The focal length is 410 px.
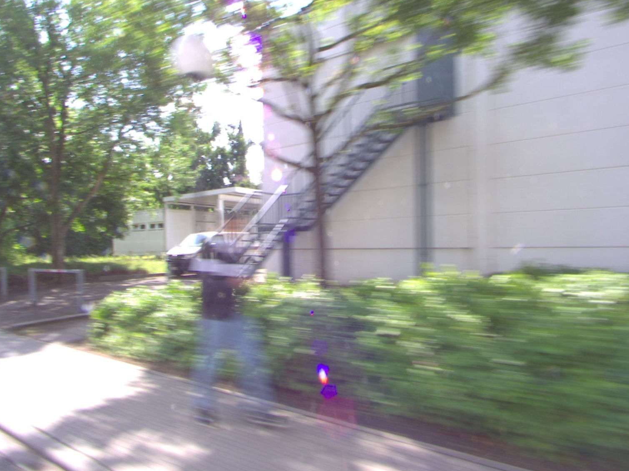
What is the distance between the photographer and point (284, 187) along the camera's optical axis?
35.3ft

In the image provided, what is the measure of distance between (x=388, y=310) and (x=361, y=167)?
7203mm

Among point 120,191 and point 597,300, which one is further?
point 120,191

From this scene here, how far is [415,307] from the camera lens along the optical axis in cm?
435

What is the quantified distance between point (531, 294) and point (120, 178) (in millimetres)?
15523

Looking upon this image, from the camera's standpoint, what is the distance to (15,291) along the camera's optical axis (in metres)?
12.8

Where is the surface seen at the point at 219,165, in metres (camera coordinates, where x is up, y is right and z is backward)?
(8.99, -12.66, -54.06)

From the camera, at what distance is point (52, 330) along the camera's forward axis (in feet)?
23.0

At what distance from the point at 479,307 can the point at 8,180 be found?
16169 mm

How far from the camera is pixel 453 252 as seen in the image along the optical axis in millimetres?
9835

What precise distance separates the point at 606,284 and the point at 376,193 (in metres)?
6.20

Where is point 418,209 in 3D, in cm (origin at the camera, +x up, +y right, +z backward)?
(57, 235, -941)

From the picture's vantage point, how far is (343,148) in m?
6.52

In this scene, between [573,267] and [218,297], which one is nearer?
[218,297]

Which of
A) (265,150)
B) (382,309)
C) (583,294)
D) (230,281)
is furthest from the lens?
(265,150)

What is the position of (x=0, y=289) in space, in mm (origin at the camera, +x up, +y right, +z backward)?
(-1685, -10254, -12817)

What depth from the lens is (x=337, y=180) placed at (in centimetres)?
1023

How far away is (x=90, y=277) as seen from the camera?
1545 cm

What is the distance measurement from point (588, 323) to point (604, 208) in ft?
19.9

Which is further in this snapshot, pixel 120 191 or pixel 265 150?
pixel 120 191

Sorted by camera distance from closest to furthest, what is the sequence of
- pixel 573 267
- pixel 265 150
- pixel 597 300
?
pixel 597 300
pixel 265 150
pixel 573 267

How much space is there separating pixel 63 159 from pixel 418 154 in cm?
1247

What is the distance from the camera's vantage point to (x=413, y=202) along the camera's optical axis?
1032cm
